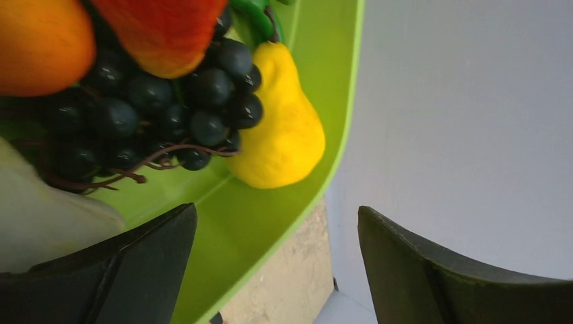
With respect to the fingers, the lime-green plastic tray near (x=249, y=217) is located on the left.
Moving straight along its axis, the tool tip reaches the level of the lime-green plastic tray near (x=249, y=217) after 1 inch.
